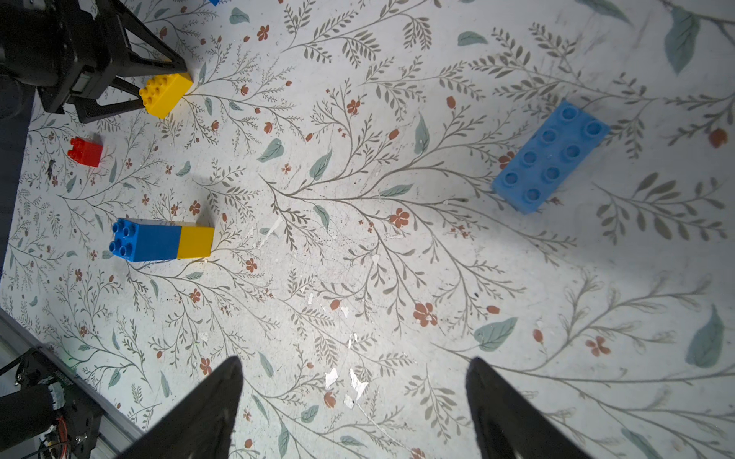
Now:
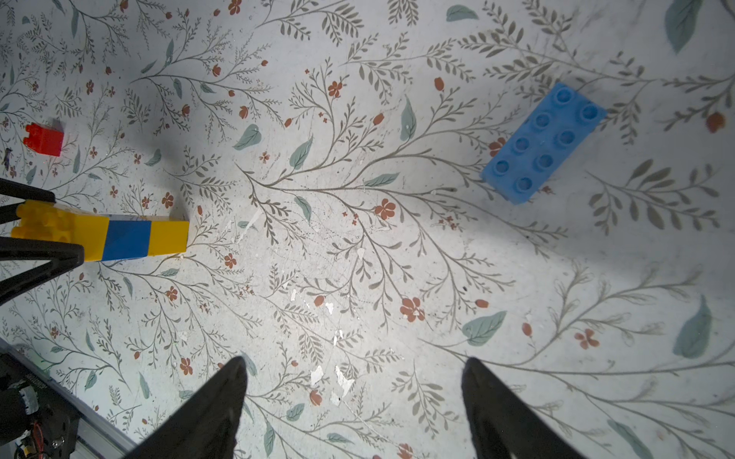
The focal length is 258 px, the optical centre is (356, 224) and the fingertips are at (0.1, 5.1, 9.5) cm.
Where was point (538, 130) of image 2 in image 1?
[545, 145]
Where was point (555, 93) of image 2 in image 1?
[561, 111]
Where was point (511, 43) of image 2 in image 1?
[519, 65]
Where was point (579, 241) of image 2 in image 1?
[588, 250]
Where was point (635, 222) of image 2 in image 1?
[643, 232]
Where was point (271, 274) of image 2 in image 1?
[290, 278]
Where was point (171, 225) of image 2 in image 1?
[198, 231]
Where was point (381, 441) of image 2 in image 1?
[394, 445]
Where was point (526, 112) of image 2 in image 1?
[533, 128]
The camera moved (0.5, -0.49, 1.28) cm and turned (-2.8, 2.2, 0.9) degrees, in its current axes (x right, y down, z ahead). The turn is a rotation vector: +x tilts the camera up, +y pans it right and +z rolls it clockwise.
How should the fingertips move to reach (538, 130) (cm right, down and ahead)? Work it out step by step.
In image 1: (545, 145)
Lens distortion: small
Corrected for the turn = (545, 145) rotated by (2.8, -2.2, -0.9) degrees = (532, 130)
Disparity in x = 532 − 538 = -6 px, too small to triangulate
Depth ≈ 15.8 cm
Right of the camera ≈ 11.2 cm
Down from the camera ≈ -5.4 cm
Offset = (right, down, depth) − fingertips = (11.2, -5.4, 15.8) − (0.1, 5.1, 9.5) = (11.1, -10.5, 6.3) cm
Between the fingers? no
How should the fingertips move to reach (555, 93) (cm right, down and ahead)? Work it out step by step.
In image 1: (561, 111)
Lens distortion: small
Corrected for the turn = (561, 111) rotated by (2.8, -2.2, -0.9) degrees = (548, 96)
Disparity in x = 548 − 555 = -7 px, too small to triangulate
Depth ≈ 15.2 cm
Right of the camera ≈ 11.8 cm
Down from the camera ≈ -7.2 cm
Offset = (right, down, depth) − fingertips = (11.8, -7.2, 15.2) − (0.1, 5.1, 9.5) = (11.7, -12.3, 5.7) cm
Between the fingers? no
